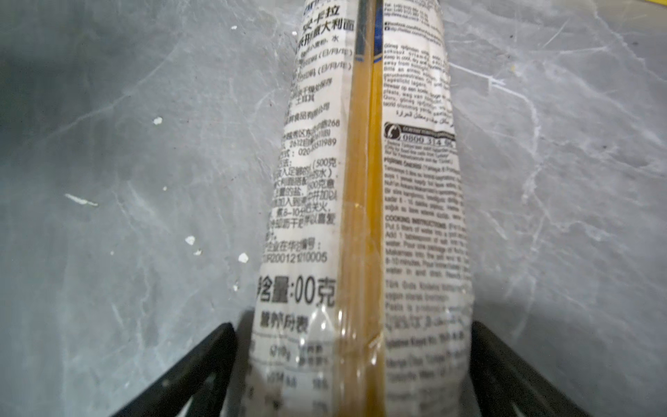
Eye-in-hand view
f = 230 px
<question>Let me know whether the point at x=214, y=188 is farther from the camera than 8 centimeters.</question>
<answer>Yes</answer>
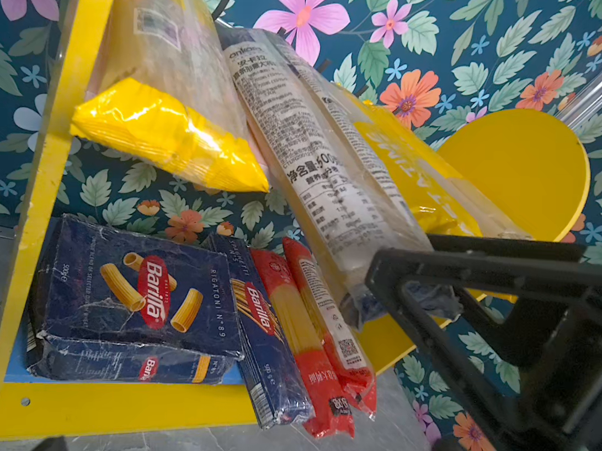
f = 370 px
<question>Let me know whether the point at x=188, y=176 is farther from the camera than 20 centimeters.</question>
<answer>No</answer>
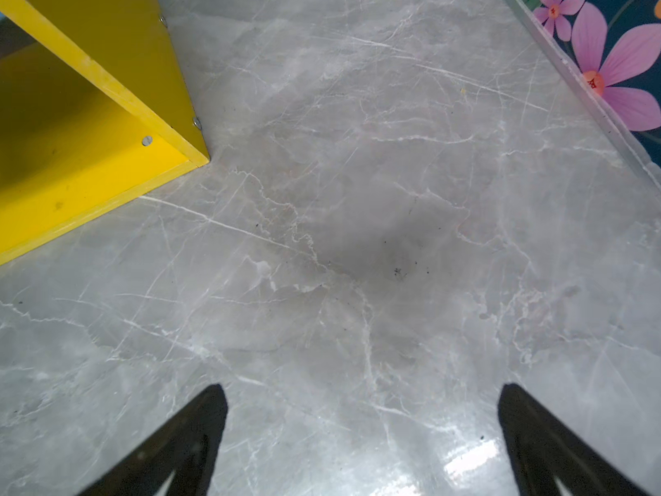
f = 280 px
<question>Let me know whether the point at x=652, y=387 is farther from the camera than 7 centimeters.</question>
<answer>Yes</answer>
